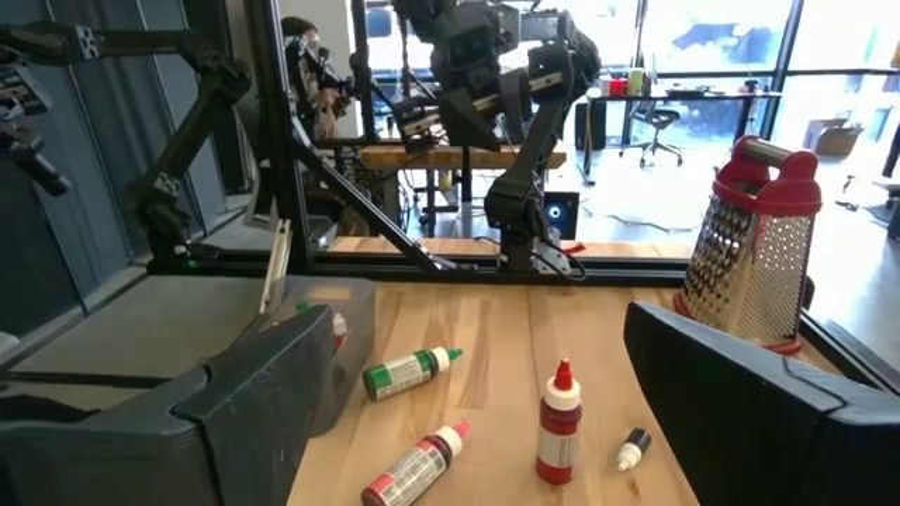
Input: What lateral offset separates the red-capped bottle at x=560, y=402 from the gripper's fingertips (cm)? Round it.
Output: 8 to the right
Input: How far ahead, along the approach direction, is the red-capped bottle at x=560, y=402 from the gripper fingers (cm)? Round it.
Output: 20
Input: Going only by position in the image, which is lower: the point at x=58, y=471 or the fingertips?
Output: the point at x=58, y=471
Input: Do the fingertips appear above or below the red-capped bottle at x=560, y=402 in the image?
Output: above
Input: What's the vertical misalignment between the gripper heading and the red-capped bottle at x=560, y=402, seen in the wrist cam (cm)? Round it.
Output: 19 down
